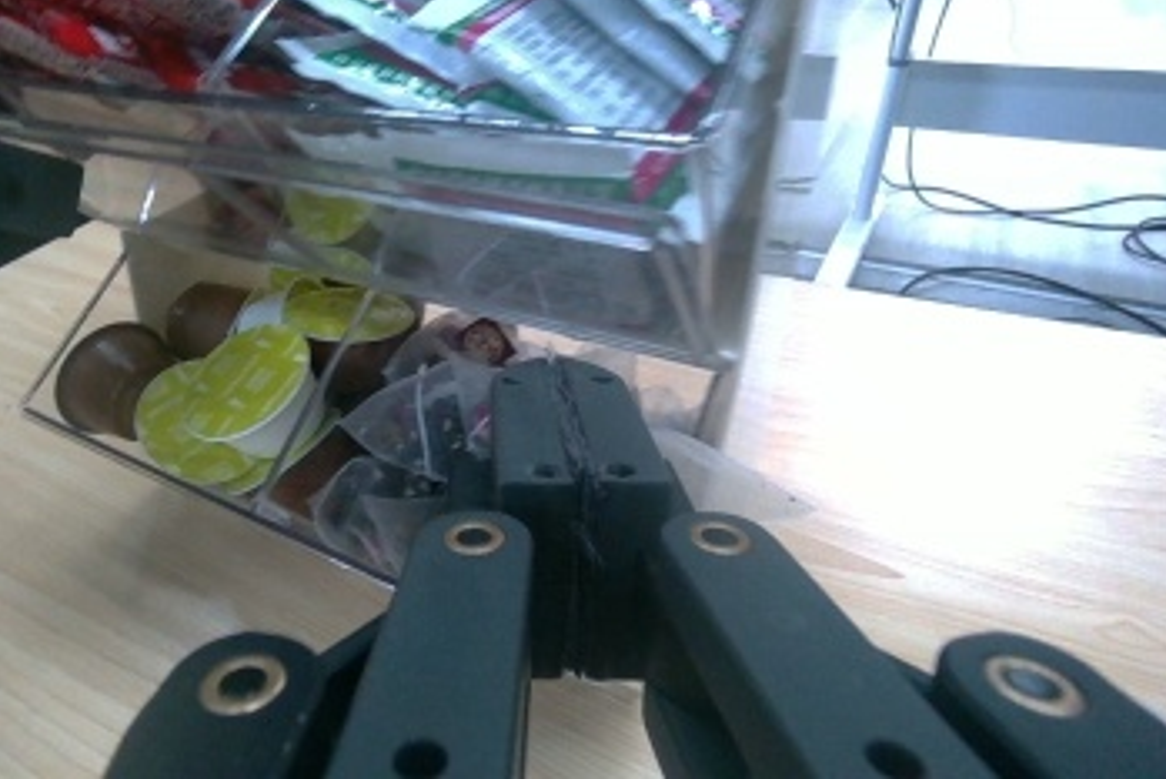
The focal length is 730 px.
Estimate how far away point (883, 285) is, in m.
1.545
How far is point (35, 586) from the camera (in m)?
0.319
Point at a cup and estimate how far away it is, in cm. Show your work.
Pixel: (118, 356)
Opposite edges: (67, 353), (141, 393)
Span in pixels = sqrt((141 - 67)**2 + (393 - 353)**2) = 84 px
Real span ~ 3.6 cm
Depth = focal length * real span / span in pixels = 730 * 3.6 / 84 = 31.3 cm
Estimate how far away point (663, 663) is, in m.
0.074
